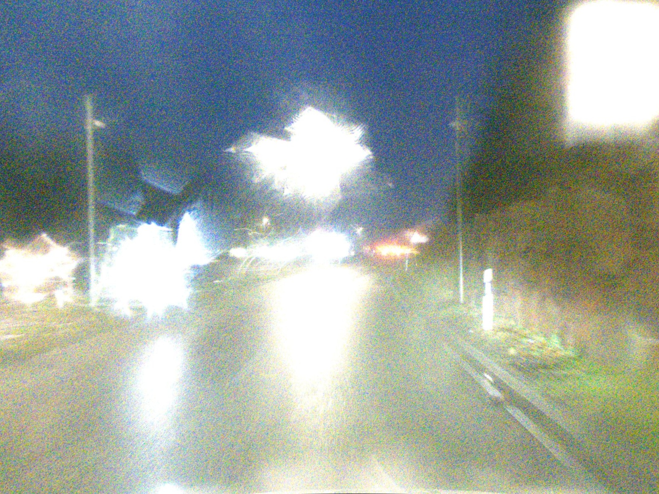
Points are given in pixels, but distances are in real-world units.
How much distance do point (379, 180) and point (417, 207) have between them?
3679mm

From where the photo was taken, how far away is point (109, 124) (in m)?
17.0

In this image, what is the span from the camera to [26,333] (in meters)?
10.9

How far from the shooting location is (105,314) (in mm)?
14176

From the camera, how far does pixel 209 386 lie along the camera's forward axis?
295 inches

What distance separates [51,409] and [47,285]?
58.4ft

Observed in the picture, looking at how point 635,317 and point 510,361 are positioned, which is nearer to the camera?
point 635,317

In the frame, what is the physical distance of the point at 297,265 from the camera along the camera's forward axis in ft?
175

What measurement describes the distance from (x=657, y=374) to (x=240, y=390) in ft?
14.1

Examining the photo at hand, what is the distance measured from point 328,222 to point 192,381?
150ft

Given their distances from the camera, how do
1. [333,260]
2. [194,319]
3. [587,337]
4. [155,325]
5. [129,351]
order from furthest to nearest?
[333,260] → [194,319] → [155,325] → [129,351] → [587,337]

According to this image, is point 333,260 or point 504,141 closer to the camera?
point 504,141

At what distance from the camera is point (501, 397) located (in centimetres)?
724

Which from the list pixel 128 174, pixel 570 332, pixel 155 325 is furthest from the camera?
pixel 128 174

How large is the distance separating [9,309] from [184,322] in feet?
14.8

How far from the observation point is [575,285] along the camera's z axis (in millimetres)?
8934

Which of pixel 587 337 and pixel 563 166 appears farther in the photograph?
pixel 587 337

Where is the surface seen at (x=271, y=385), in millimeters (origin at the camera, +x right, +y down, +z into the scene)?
(-675, 1528, 7756)

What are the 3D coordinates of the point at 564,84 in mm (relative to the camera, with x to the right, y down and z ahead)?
(2576, -1696, 7195)

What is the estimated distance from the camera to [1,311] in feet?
47.2

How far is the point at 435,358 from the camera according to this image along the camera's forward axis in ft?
30.6

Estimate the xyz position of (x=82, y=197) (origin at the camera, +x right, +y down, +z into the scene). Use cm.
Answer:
(-607, -116, 1659)

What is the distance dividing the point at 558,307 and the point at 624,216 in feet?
8.16
